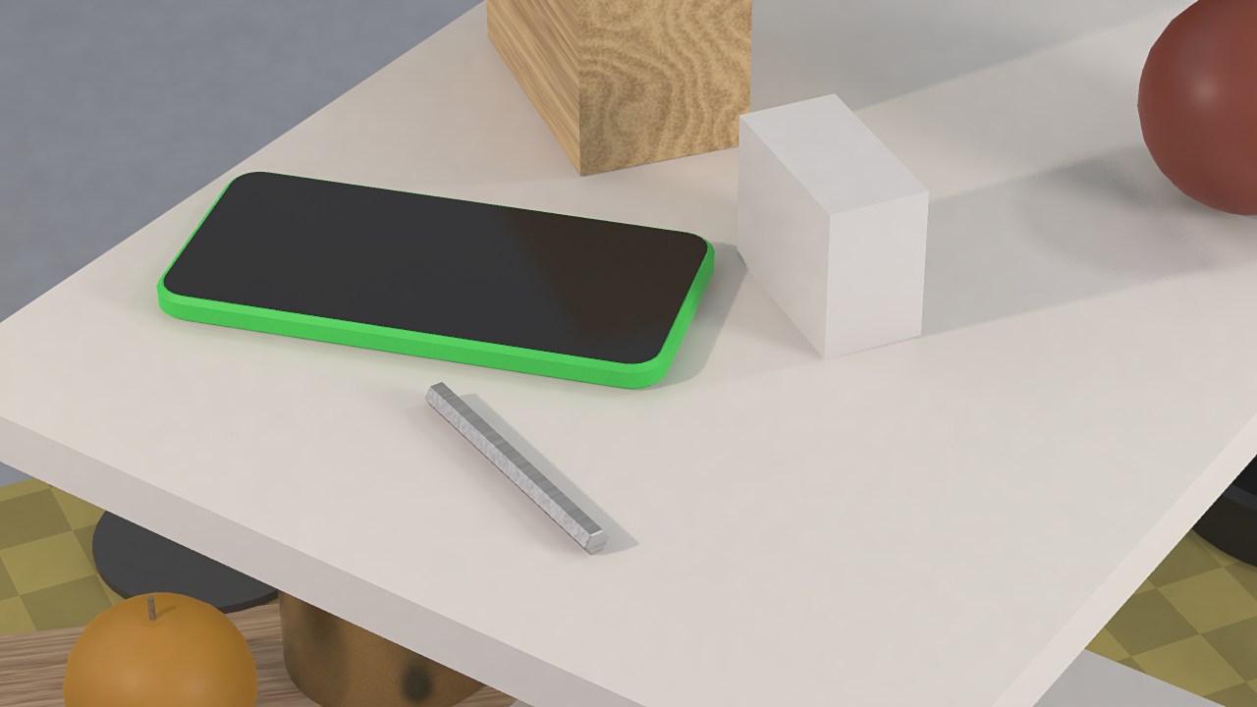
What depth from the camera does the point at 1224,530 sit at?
4.363ft

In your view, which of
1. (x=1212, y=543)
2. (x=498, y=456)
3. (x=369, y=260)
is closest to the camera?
(x=498, y=456)

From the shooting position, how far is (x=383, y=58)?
3012 mm

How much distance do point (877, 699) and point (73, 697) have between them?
0.50 m

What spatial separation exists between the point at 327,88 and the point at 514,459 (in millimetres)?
2152

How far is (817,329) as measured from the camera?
0.89 metres

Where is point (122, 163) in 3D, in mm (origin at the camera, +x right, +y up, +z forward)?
(-446, 167, 2861)

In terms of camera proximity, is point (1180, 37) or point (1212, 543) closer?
point (1180, 37)

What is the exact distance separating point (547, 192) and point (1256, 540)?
0.47 m

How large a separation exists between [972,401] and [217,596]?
514mm

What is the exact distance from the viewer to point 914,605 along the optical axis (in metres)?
0.81

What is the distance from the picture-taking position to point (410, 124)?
39.32 inches

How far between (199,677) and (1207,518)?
423mm

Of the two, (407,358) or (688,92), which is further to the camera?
(688,92)

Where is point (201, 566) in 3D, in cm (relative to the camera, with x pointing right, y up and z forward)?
(-17.4, -8.7, 132.9)

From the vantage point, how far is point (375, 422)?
0.87 m

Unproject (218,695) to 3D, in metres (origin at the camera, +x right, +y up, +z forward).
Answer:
(-0.151, -0.126, 1.196)

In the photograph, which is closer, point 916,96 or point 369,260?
point 369,260

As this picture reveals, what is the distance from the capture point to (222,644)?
3.952 ft

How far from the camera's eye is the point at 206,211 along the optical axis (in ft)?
3.14

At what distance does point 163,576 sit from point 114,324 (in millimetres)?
428

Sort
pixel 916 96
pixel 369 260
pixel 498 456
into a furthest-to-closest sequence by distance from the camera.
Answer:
pixel 916 96, pixel 369 260, pixel 498 456

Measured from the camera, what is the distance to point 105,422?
87.1 centimetres
